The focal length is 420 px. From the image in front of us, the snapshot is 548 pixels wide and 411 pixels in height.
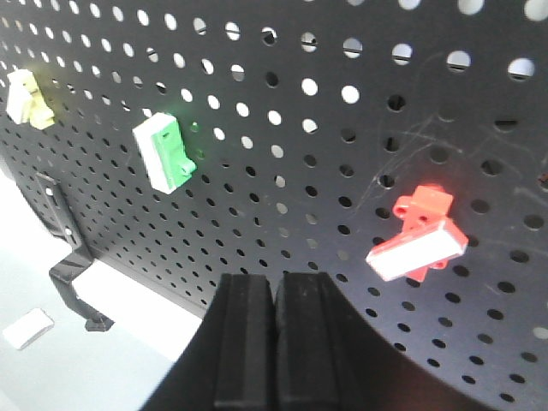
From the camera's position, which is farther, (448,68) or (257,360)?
(448,68)

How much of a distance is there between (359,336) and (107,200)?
0.919ft

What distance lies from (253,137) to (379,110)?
64 mm

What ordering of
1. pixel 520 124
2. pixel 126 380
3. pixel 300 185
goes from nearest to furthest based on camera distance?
1. pixel 520 124
2. pixel 300 185
3. pixel 126 380

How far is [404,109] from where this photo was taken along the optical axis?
14.9cm

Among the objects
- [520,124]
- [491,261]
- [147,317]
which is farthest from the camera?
[147,317]

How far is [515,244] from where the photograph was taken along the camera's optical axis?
15.7 cm

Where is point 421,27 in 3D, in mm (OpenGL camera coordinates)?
(45, 51, -132)

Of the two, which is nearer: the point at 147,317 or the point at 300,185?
the point at 300,185

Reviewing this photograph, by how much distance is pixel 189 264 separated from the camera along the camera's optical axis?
0.304 m

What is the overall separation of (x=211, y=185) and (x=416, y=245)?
0.119 m

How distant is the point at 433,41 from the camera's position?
132 mm

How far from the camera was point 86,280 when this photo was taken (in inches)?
15.53

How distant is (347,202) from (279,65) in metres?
0.066

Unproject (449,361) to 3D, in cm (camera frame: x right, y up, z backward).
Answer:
(8.4, -8.1, -20.7)

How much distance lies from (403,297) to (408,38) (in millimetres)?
119

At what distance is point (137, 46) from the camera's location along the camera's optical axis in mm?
207

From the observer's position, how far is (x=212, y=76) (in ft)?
0.619

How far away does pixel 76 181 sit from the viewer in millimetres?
338

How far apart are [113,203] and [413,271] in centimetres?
23.1

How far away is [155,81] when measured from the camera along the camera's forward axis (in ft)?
0.702

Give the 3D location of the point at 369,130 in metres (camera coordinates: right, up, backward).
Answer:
(0.036, 0.024, -0.161)

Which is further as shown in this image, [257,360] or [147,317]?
[147,317]
